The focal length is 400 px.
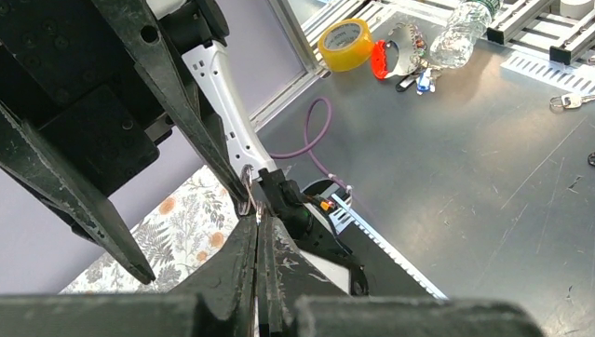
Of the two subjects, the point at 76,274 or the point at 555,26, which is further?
the point at 76,274

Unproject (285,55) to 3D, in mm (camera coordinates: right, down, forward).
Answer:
(-27, -233, 830)

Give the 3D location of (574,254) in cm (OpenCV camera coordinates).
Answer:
(31.1, 9.7, 46.8)

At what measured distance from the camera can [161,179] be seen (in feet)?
2.700

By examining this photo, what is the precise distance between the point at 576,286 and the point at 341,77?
1.735ft

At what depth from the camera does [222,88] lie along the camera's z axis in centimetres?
52.4

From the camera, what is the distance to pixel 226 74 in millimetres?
539

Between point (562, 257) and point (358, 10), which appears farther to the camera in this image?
point (358, 10)

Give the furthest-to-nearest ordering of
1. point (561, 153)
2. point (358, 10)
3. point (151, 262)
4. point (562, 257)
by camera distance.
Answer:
point (358, 10), point (151, 262), point (561, 153), point (562, 257)

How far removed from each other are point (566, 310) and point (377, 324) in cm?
51.4

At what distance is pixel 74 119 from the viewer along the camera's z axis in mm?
183

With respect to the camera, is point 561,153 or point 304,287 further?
point 561,153

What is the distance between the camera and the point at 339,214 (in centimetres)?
62.7

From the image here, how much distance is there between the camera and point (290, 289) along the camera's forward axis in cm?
8.0

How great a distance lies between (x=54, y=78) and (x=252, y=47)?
0.644m

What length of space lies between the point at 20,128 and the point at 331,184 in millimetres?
544

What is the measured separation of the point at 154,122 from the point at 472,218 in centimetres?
46.0

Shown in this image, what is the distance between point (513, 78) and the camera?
0.645 meters

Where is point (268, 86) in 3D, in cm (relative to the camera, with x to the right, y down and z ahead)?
(-6.3, -17.4, 84.8)

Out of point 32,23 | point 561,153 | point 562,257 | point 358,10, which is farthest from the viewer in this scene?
point 358,10

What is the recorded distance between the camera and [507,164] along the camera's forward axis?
56.6cm

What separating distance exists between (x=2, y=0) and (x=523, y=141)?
60.4 cm

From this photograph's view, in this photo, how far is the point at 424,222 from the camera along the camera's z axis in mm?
566
